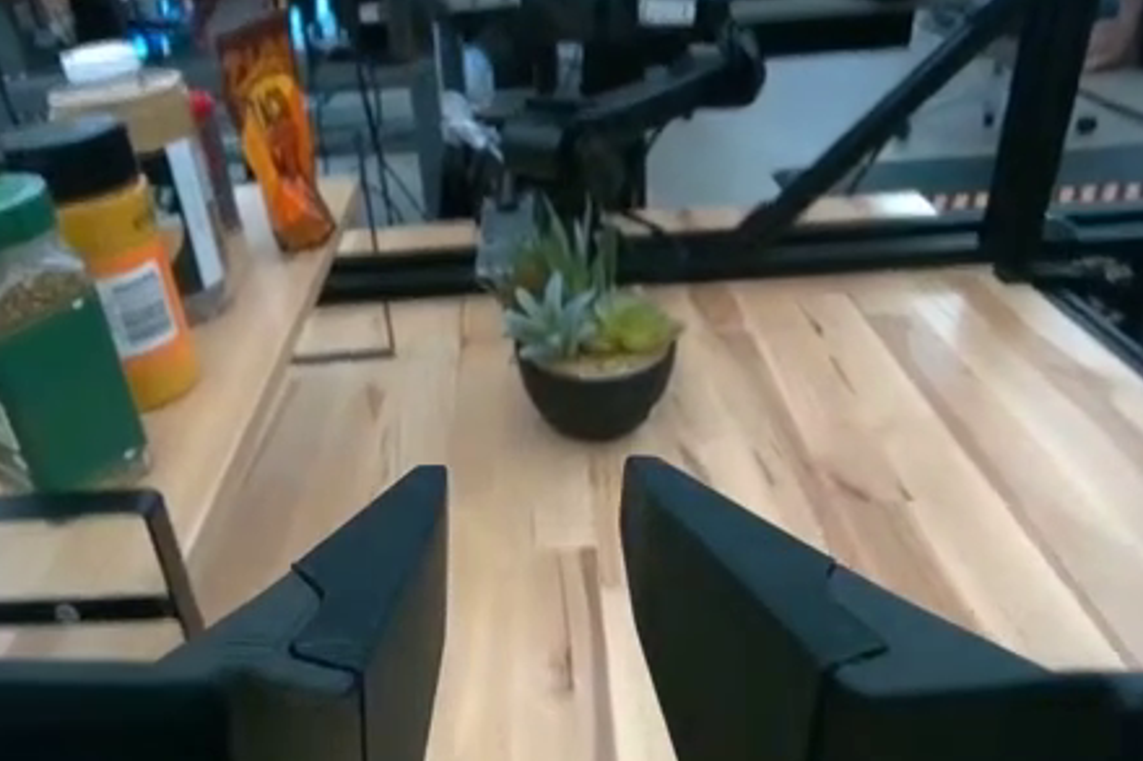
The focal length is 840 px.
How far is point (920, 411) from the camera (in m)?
0.535
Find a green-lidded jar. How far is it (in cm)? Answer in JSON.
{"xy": [1, 286], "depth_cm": 24.7}
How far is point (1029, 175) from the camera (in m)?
0.629
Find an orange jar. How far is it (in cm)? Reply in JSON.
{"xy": [71, 151], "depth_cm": 29.5}
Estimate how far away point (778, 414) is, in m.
0.547
